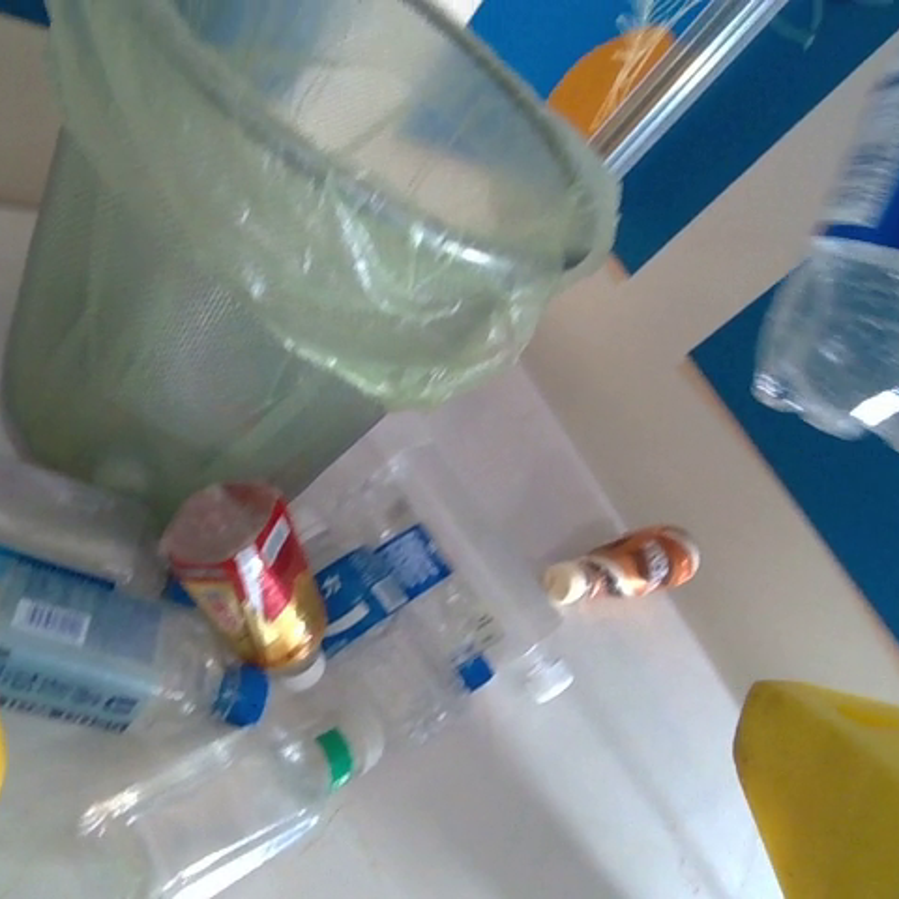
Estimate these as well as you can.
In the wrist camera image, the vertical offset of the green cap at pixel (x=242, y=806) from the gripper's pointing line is 22.9 centimetres down.
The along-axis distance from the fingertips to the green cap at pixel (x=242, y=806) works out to 16.8 centimetres.
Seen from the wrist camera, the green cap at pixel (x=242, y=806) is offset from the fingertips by 5.6 centimetres left.
